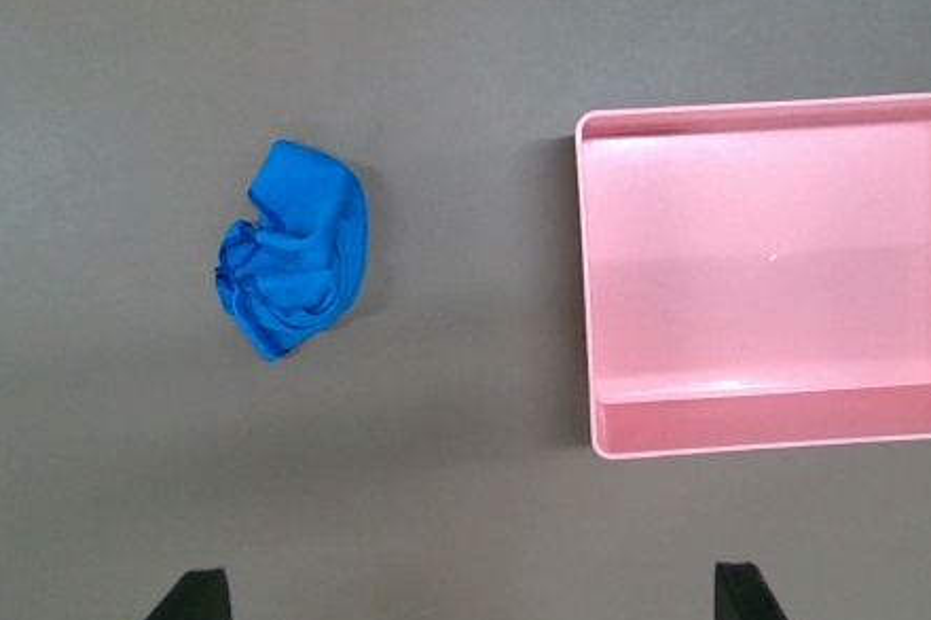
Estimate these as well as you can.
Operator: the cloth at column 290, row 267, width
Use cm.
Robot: 10.8 centimetres wide.
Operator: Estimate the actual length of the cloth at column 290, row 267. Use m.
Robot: 0.156 metres or so.
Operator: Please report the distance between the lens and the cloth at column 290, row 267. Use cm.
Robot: About 62.6 centimetres from the camera.
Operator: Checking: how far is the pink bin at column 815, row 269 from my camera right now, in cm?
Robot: Looks like 65.7 centimetres.
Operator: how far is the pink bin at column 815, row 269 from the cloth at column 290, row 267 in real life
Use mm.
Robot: Around 413 millimetres.
